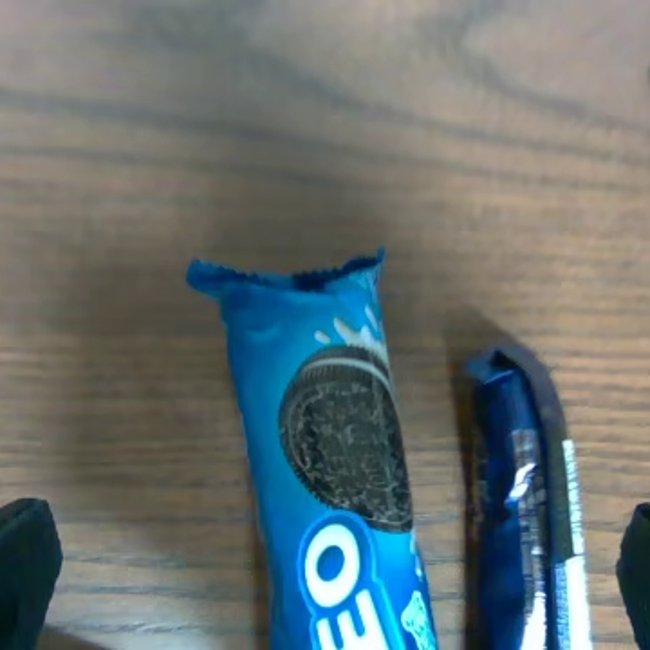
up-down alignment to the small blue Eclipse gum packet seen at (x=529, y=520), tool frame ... down: 1.6 inches
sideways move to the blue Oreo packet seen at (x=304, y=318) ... left: 0.3 inches
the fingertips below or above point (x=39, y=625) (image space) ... above
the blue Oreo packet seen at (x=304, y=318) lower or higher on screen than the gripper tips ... higher
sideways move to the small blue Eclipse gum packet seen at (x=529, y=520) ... right: 2.0 inches
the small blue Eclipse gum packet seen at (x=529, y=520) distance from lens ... 6.0 inches
